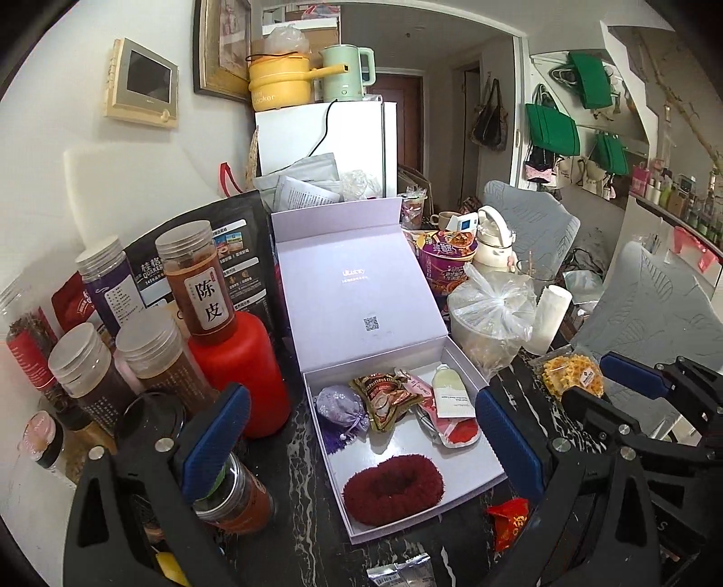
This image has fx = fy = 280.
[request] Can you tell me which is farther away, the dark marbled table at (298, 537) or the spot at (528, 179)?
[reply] The spot at (528, 179)
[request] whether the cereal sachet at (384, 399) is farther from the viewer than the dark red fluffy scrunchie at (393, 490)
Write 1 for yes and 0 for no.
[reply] 1
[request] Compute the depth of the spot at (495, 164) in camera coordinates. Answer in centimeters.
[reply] Around 186.2 cm
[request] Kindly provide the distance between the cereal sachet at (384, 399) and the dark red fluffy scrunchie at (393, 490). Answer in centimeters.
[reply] Around 11.4 cm
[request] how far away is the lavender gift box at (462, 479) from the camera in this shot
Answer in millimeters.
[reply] Around 273 mm
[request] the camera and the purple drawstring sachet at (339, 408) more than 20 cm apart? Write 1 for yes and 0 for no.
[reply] 1
